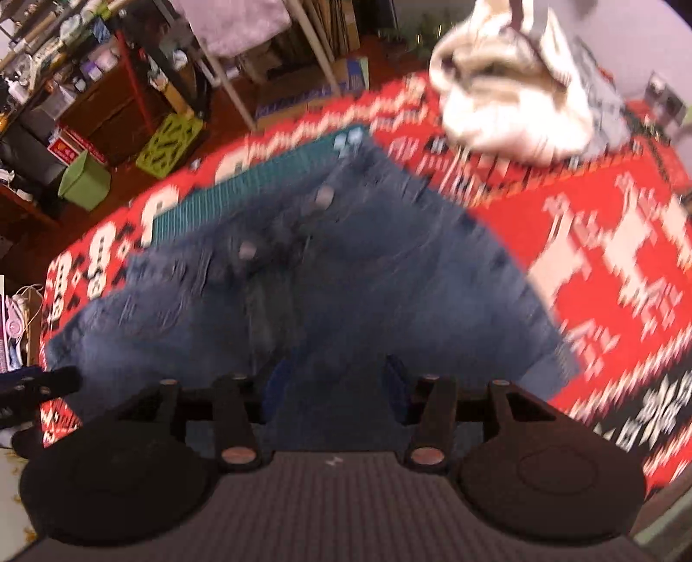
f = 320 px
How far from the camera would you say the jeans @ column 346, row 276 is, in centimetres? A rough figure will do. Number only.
26
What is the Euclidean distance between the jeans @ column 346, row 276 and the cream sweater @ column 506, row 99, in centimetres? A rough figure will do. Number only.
23
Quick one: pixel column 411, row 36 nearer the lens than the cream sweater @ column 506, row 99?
No
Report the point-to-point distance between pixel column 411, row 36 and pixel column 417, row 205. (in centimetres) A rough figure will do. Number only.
125
